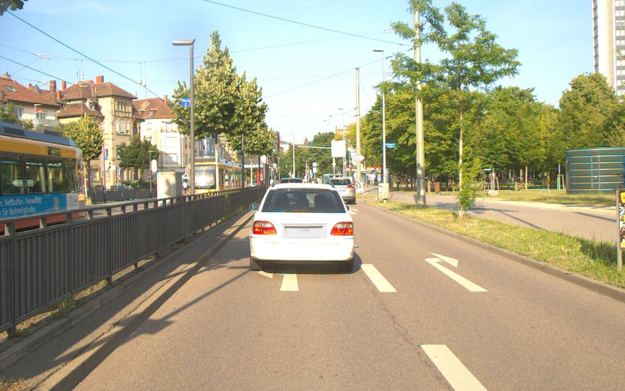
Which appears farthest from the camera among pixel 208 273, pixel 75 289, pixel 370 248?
pixel 370 248

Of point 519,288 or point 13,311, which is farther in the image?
point 519,288

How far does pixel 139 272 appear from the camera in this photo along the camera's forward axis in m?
9.33

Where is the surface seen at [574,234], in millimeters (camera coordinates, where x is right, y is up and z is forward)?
(6167, -865, 15453)

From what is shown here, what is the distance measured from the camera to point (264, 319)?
737 centimetres

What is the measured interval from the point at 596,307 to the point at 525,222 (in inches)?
468

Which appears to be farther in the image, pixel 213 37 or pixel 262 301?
pixel 213 37

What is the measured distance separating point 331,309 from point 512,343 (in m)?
2.39

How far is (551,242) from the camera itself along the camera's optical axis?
44.3ft

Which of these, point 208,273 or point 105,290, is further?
point 208,273

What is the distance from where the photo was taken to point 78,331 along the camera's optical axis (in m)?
6.25

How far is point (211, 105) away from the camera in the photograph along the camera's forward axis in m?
25.3

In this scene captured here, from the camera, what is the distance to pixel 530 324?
7.29 meters

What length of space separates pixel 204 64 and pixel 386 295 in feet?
58.4

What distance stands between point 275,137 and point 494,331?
123 feet

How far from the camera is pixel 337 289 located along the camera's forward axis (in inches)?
376

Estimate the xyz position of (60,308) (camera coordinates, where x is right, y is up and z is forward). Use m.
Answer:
(-2.54, -1.08, 6.56)

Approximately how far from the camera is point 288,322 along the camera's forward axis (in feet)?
23.9

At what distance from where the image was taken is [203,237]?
15371mm

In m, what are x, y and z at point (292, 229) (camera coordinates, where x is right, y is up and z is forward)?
(-0.32, -0.50, 10.19)

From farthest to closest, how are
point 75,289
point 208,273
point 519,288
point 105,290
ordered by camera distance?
point 208,273 → point 519,288 → point 105,290 → point 75,289

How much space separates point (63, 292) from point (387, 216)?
2112cm

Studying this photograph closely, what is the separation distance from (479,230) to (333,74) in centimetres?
1400
